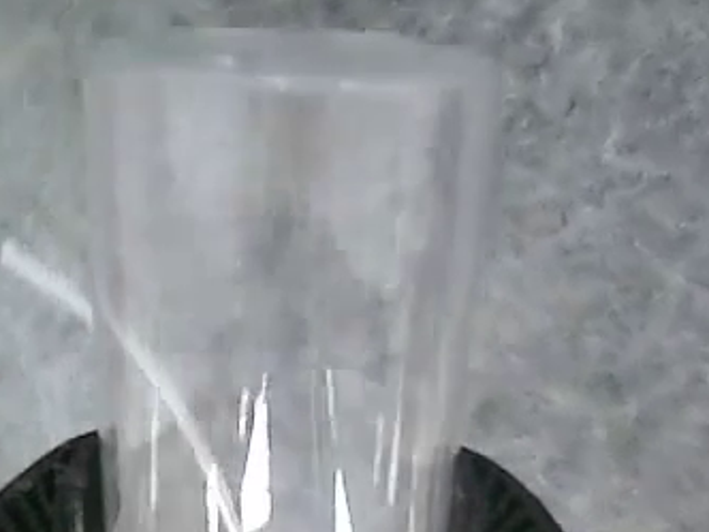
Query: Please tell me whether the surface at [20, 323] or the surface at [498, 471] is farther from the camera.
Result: The surface at [20, 323].
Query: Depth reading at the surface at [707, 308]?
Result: 7.0 inches.
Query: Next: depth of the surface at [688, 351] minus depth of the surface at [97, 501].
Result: 2.4 inches.
